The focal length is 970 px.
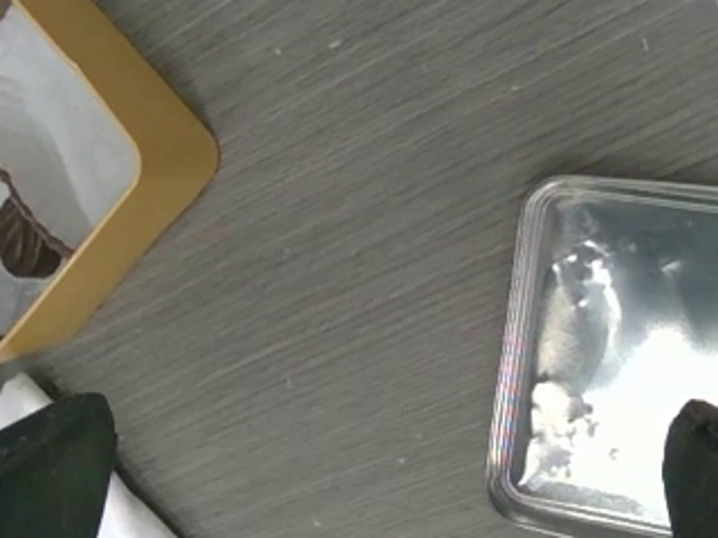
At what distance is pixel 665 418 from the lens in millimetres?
317

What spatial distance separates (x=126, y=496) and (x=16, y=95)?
160mm

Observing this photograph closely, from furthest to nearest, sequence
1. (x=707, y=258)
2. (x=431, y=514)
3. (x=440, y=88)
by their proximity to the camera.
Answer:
(x=431, y=514) → (x=440, y=88) → (x=707, y=258)

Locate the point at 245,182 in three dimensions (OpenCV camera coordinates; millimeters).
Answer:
(-41, -31, 359)

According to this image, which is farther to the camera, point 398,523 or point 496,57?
point 398,523

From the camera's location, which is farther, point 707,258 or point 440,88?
point 440,88

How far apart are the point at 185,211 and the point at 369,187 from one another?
2.93 inches

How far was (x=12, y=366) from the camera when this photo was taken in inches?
16.14

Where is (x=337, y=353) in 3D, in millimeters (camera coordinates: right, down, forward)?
(-7, 31, 356)

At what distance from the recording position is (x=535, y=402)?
1.087 feet

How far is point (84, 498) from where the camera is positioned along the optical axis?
0.461ft

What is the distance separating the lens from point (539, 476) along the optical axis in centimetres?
33.5

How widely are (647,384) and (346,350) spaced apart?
107 mm

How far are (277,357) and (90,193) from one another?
0.092 m

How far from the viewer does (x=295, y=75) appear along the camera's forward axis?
13.60 inches

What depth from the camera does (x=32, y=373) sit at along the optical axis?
406mm

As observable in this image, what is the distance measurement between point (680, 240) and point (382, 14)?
4.91 inches

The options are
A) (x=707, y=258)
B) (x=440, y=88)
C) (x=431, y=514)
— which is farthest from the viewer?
(x=431, y=514)

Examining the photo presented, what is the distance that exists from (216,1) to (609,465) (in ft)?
0.700

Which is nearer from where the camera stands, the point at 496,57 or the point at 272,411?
the point at 496,57

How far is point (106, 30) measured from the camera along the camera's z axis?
0.355 metres

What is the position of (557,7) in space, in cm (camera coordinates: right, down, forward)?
(6.4, -8.3, 31.1)

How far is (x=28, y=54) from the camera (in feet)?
1.212
